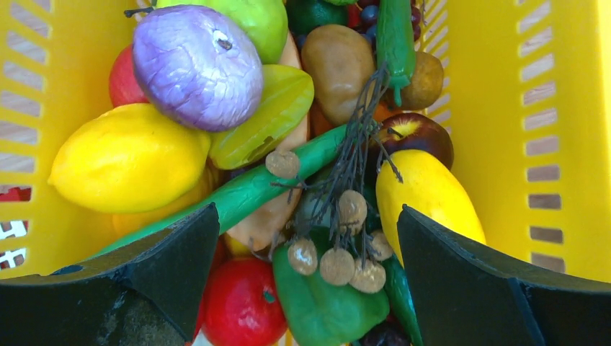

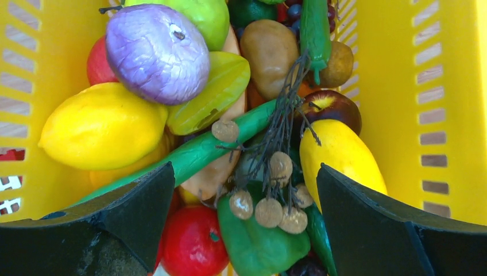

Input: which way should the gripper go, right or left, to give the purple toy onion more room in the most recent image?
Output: right
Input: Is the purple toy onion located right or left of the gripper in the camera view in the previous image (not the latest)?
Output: left
